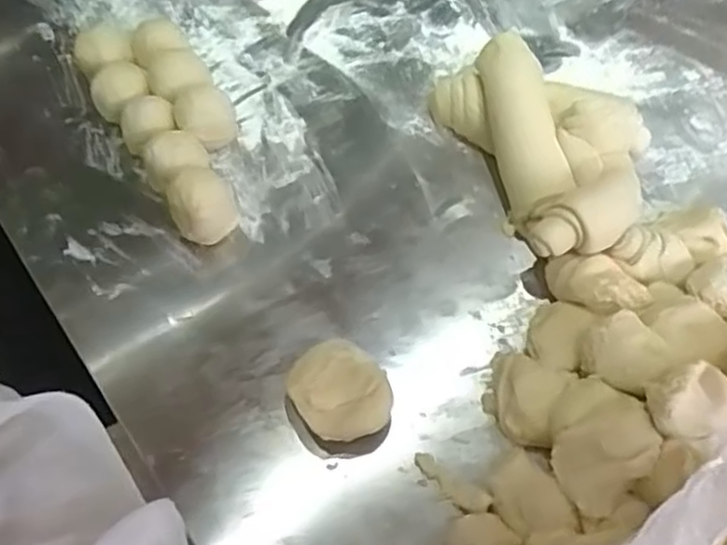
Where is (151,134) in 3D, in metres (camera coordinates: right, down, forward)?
(-0.182, -0.118, 0.602)

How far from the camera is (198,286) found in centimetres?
56.9

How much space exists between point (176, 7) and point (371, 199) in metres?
0.342

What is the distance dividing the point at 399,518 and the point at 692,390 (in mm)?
202

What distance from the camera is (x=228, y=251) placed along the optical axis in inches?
23.16

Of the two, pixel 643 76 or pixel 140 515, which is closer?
pixel 140 515

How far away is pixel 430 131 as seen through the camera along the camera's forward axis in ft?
2.142

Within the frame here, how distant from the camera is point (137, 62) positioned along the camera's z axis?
25.87 inches

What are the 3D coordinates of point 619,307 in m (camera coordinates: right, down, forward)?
(0.178, 0.024, 0.501)

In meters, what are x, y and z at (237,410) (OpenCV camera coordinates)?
(-0.091, 0.100, 0.511)

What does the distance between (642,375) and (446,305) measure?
0.503ft

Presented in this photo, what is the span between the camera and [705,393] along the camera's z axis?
1.464 feet

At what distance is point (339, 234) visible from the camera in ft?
1.934

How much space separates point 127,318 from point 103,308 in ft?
0.077

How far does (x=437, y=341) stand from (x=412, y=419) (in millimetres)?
65

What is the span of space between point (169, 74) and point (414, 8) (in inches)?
10.57

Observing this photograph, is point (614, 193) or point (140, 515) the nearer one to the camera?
point (140, 515)

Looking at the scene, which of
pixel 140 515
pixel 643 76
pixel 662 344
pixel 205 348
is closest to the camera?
pixel 140 515

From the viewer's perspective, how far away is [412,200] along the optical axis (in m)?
0.605

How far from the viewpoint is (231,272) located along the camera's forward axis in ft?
1.888

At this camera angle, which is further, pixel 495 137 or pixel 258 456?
pixel 495 137

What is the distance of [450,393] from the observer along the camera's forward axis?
0.516 m

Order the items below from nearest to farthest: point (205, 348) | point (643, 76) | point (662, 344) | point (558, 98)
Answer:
point (662, 344), point (205, 348), point (558, 98), point (643, 76)
